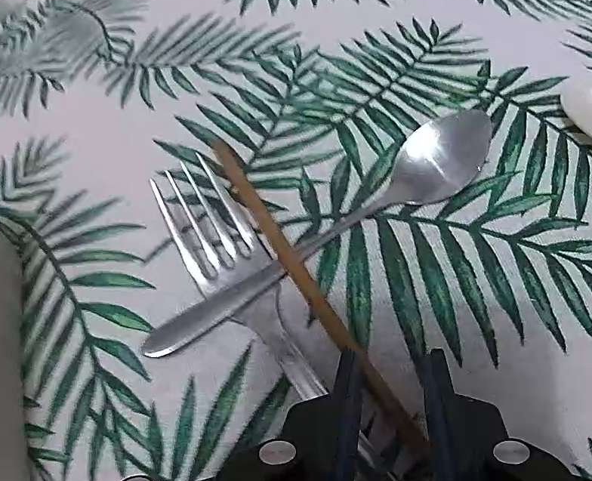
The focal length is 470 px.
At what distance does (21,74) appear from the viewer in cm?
25.8

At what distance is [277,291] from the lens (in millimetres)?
152

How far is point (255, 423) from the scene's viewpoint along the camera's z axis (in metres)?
0.132

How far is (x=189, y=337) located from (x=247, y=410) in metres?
0.031

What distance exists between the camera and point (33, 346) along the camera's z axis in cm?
15.6

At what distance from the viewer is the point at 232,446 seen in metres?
0.129

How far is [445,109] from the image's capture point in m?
0.184

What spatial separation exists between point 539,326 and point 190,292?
0.117m

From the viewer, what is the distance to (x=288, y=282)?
0.503ft

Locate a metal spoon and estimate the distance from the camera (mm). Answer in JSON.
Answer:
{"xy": [437, 165], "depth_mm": 156}

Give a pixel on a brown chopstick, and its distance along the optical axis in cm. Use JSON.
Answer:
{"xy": [286, 255], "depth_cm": 15.7}

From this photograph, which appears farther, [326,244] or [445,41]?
[445,41]

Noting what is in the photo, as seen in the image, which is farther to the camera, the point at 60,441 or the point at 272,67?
the point at 272,67

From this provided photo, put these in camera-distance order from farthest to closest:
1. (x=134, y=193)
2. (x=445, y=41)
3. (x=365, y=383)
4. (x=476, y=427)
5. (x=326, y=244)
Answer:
(x=445, y=41) > (x=134, y=193) > (x=326, y=244) > (x=365, y=383) > (x=476, y=427)

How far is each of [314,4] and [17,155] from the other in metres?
0.182

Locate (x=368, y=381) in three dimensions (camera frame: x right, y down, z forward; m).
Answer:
(0.021, 0.042, 0.132)

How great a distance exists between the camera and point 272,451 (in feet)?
0.261

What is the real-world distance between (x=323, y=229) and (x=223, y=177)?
48 mm

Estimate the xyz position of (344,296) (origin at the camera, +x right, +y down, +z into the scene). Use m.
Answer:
(0.015, 0.018, 0.148)
